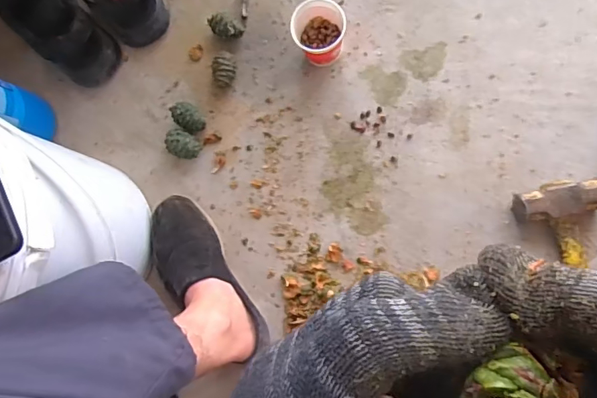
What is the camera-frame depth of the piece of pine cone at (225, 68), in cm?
71.4
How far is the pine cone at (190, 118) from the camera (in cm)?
71.7
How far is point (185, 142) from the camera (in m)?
0.690
